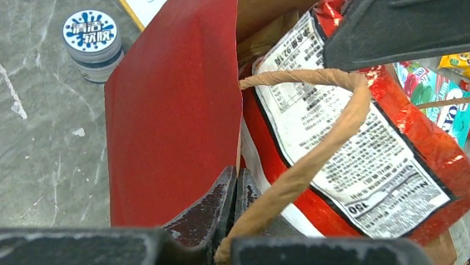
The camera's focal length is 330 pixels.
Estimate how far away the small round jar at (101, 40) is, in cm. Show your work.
Real span ≈ 6.1 cm
Edges: (71, 56), (119, 32)
Span in pixels = √((119 − 71)² + (56 − 32)²) = 54 px
Distance from the camera = focal length × real span ÷ span in pixels = 330 × 6.1 ÷ 54 = 37.3 cm
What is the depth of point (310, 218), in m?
0.197
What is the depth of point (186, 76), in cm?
18.8
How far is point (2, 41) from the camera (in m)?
0.422
